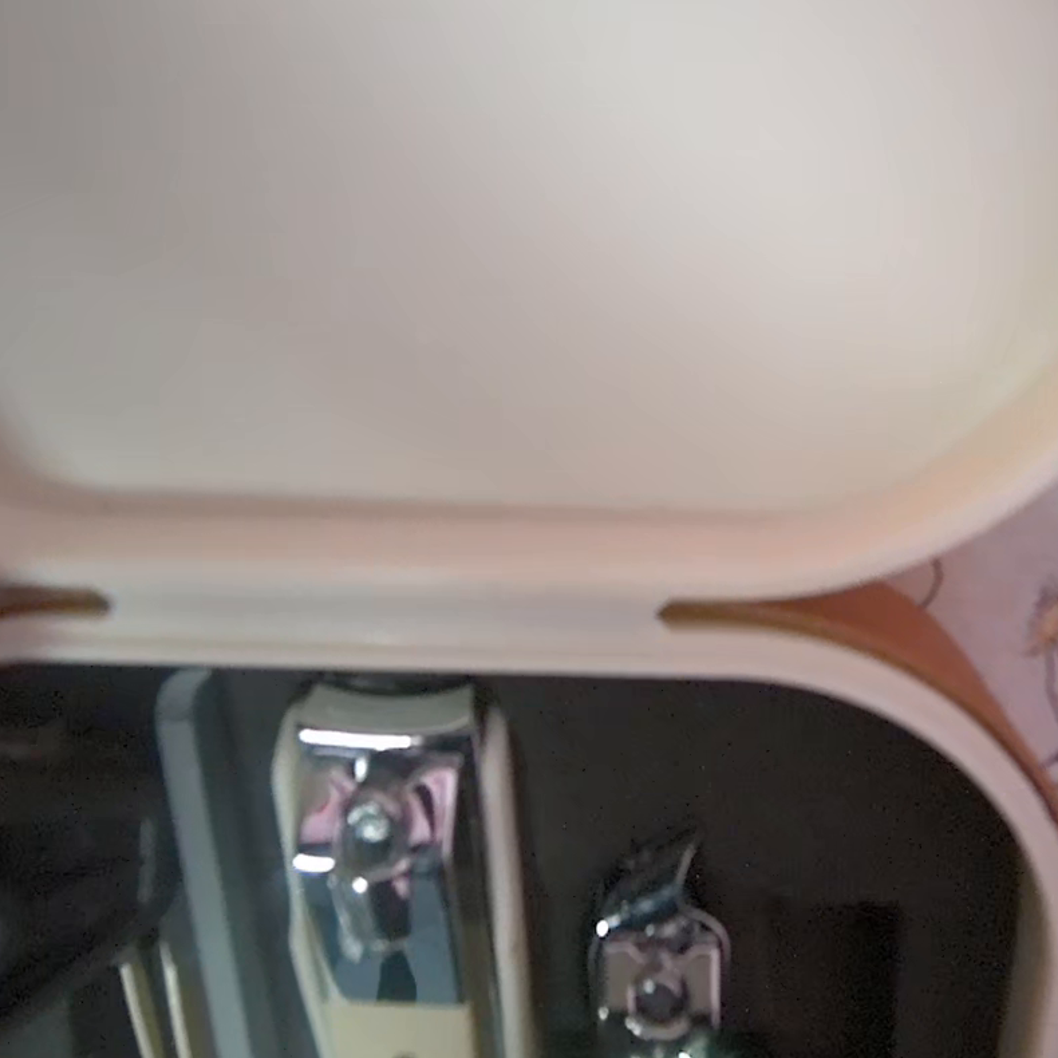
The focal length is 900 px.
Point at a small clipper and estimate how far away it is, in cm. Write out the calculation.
Position in the image: (393, 786)
Edges: (313, 1030), (527, 1007)
Span in the image = √((527 - 313)² + (1030 - 1007)²) = 215 px
True span ≈ 2.1 cm
Distance from the camera = focal length × true span / span in the image = 900 × 2.1 / 215 = 8.8 cm
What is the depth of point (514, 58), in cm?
6.2
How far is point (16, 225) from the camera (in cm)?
6.9
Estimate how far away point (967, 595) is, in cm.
8.2
